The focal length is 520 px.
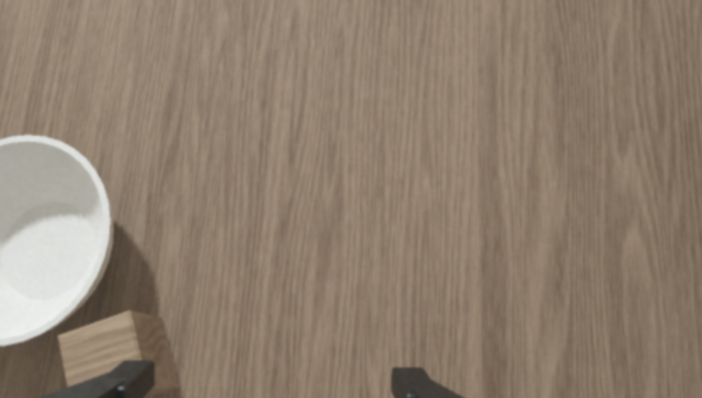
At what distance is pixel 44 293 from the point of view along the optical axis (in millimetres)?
244

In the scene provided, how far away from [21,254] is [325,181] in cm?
16.1

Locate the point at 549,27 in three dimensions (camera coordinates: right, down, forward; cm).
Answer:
(9.6, -8.3, 27.5)

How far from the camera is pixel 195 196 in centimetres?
26.0

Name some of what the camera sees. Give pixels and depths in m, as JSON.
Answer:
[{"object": "bowl", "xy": [11, 241], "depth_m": 0.255}, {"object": "block", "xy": [118, 345], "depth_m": 0.204}]

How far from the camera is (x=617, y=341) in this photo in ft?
0.737

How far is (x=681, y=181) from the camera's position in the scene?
0.805ft

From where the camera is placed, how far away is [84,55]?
11.51 inches

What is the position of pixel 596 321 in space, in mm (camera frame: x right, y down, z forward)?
(105, 53, 228)

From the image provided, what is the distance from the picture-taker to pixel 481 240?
9.56 inches

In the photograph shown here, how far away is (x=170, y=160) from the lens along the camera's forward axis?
0.267 meters

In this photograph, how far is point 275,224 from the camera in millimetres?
252
